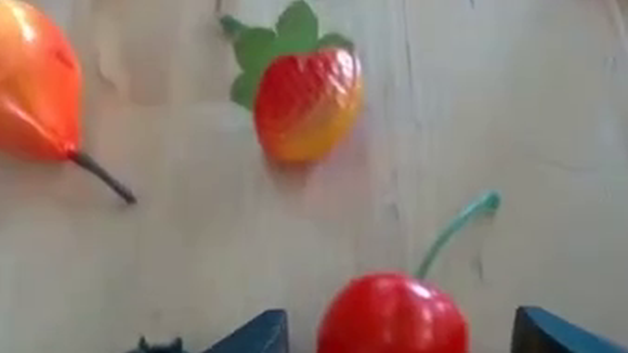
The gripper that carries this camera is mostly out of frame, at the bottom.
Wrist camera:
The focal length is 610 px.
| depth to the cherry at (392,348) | 9.8 centimeters. |
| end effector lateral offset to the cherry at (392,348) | Left 0.4 centimeters. |
